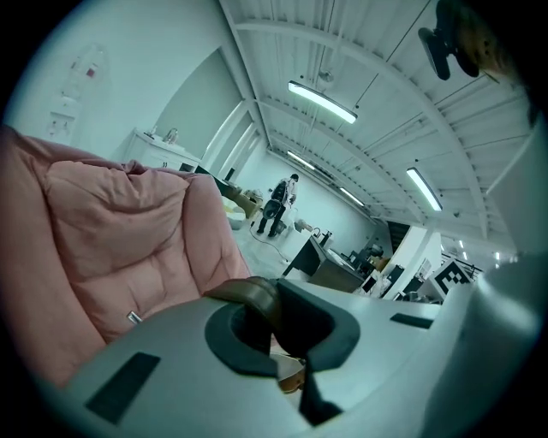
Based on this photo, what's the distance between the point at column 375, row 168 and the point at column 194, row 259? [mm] Roughly 3481 mm.
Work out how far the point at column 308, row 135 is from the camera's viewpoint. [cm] Maybe 311.2 cm.
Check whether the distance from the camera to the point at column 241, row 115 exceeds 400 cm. no
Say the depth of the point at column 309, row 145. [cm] 358.5 cm.
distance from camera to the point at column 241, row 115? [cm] 257.6 cm from the camera.
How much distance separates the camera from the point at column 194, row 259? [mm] About 391 mm from the camera.
